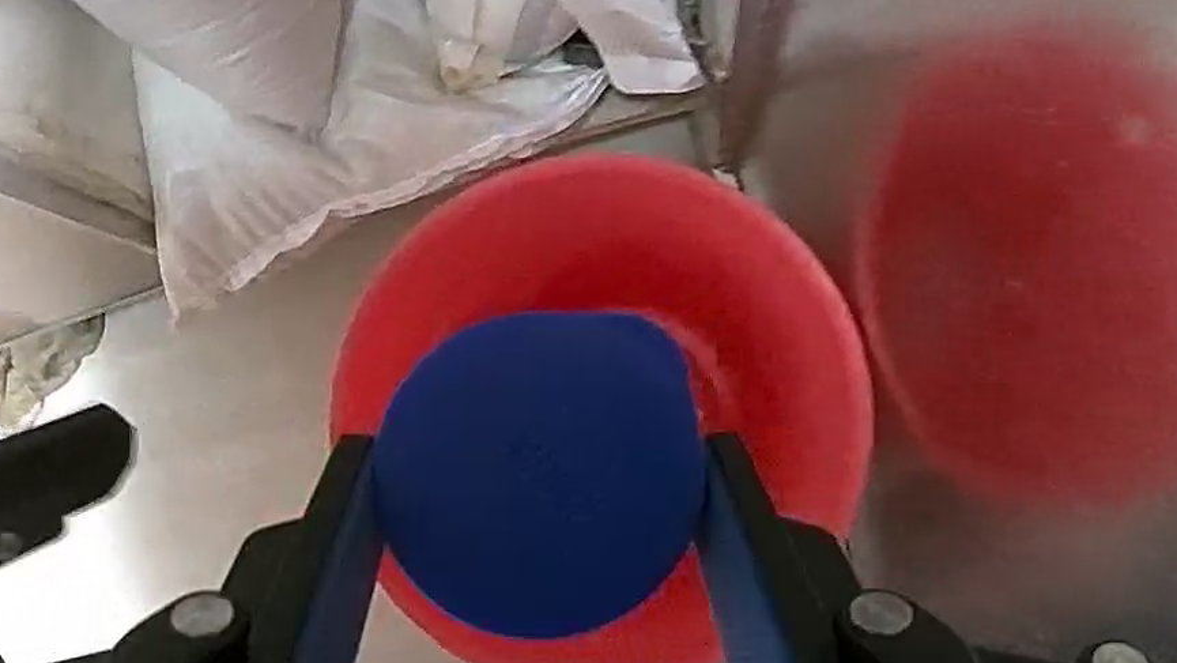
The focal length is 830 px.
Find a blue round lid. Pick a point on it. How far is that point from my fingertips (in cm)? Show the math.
Where the fingertips would meet: at (550, 466), depth ≈ 12.9 cm
Blue round lid: at (538, 466), depth ≈ 10.9 cm
Ahead = object depth - fingertip depth = 10.9 - 12.9 = -2.0 cm
Right of the fingertips ≈ -0.2 cm
Down from the fingertips ≈ -0.6 cm
Total distance = sqrt(ahead^2 + right^2 + down^2) = sqrt((-2.0)^2 + (-0.2)^2 + (-0.6)^2) = 2.1 cm
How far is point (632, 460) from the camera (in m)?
0.11
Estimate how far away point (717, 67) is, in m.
0.38
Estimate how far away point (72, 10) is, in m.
0.41
